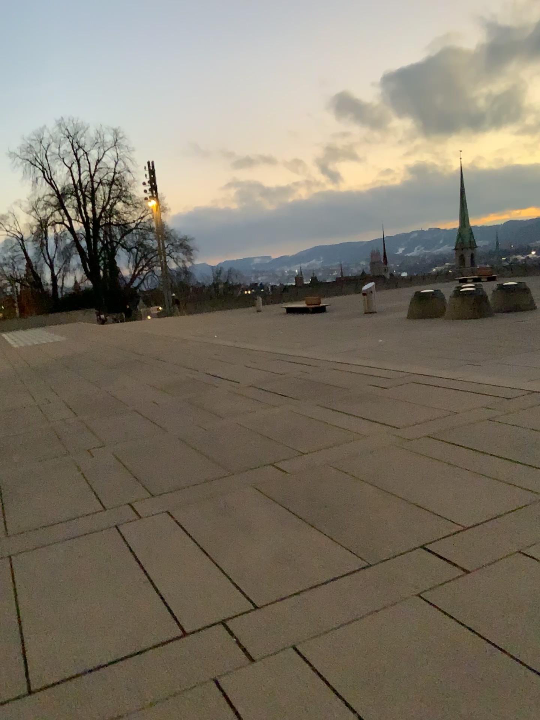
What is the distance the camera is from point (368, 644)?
2.75 meters

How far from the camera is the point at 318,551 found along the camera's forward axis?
12.2 feet

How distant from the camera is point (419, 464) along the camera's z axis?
4.97m

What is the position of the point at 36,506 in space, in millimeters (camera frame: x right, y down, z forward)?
(-1919, 1274, 4945)

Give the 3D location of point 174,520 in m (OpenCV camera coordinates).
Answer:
(-0.70, 1.24, 4.43)

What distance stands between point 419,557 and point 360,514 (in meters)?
0.72

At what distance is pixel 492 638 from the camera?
2688mm

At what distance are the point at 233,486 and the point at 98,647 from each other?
2.11 meters

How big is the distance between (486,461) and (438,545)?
4.68 ft

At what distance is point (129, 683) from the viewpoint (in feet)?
8.78

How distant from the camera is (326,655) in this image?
2.70 meters

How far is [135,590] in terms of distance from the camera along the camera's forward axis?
137 inches

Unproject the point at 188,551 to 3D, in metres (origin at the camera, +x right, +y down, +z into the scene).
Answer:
(-0.52, 1.30, 3.90)

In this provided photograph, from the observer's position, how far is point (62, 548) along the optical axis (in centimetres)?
413

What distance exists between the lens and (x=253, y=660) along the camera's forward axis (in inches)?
107
